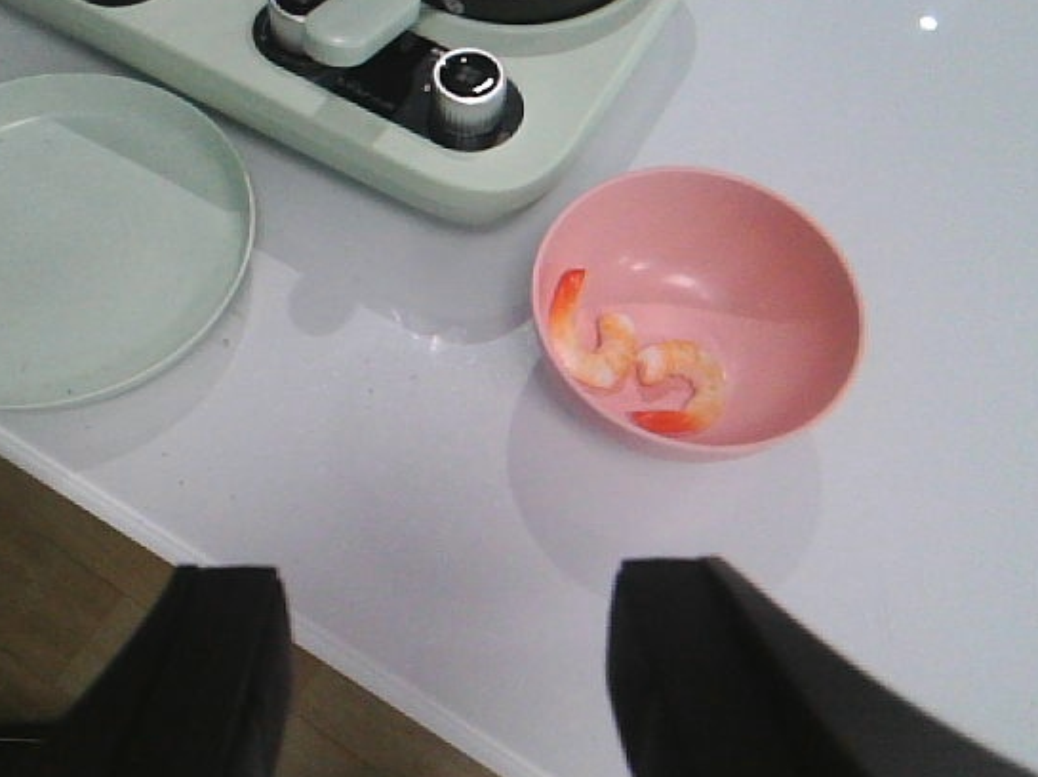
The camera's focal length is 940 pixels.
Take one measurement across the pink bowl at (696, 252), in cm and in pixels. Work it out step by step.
Actual span ≈ 13.0 cm
Opposite edges: (583, 196), (810, 424)
Apparent span = √((810 - 583)² + (424 - 196)²) = 322 px
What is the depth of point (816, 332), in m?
0.40
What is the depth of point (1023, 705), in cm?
37.1
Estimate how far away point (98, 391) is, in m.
0.40
